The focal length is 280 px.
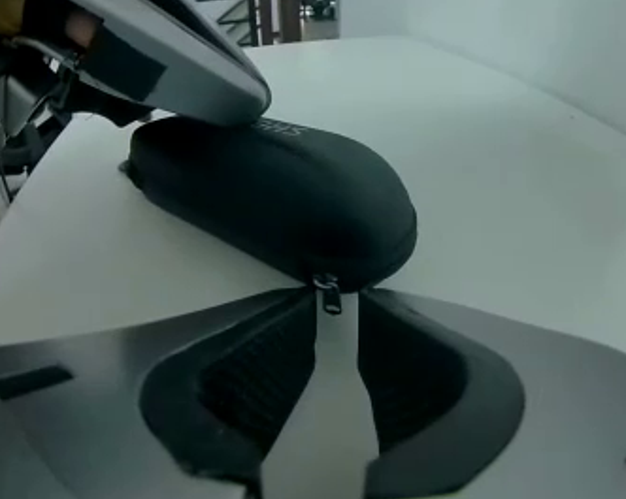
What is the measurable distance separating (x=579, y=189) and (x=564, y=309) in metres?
0.116

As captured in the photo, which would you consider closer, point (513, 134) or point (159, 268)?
point (159, 268)

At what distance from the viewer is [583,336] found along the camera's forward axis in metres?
0.111

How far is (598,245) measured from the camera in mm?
136

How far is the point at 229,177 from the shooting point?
12.4 cm

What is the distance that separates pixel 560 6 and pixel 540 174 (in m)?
0.261

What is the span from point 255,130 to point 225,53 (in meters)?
0.038

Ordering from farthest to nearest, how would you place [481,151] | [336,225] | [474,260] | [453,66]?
[453,66] > [481,151] > [474,260] > [336,225]

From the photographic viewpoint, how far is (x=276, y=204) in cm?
12.1

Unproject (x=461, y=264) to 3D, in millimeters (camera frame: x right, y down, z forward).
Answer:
(79, 12, 147)

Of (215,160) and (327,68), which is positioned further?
(327,68)

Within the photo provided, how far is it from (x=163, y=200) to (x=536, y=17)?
0.468m

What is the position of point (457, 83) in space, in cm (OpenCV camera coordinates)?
(18.9, -20.5, 29.4)

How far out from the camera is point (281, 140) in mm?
123

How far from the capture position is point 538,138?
0.209 m

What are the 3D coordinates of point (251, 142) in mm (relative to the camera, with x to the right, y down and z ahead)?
(-28, -46, 118)

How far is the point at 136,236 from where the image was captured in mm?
172

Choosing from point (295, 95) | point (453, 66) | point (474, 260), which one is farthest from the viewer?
point (453, 66)

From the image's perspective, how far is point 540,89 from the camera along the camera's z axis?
0.275 m

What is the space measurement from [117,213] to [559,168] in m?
0.345

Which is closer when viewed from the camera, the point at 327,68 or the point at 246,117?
the point at 246,117

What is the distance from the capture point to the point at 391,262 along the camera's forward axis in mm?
120

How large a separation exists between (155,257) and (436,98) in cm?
30.8
